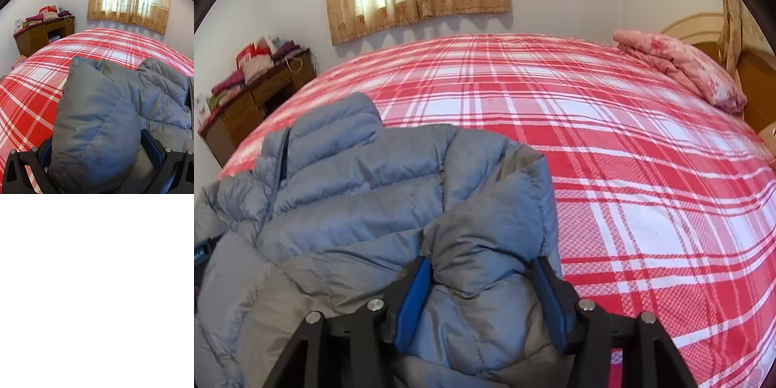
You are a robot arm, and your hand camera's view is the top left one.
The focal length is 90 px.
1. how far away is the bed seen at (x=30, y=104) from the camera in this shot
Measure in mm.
123 millimeters, roughly.
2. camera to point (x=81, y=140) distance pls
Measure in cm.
Roughly 6.2 centimeters from the viewpoint.
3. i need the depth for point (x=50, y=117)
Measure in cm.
It's about 11.5 centimeters away.
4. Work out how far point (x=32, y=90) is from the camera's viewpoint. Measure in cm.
Maybe 14.1 centimeters.
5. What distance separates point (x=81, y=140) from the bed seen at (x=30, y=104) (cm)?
They're about 11.9 centimeters apart.
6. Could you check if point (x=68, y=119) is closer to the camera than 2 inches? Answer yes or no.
no
